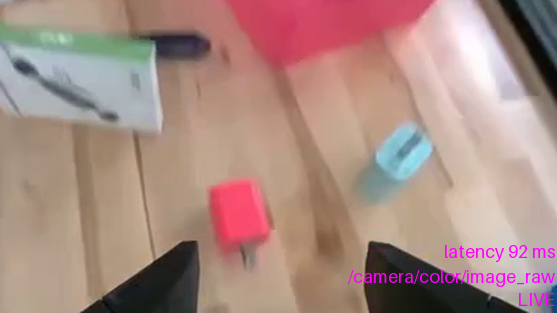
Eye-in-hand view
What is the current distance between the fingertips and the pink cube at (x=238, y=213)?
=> About 7.0 inches from the pink cube at (x=238, y=213).
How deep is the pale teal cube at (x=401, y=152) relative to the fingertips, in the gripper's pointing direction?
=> Estimated 7.9 inches.
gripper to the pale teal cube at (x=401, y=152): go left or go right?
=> My answer: right.
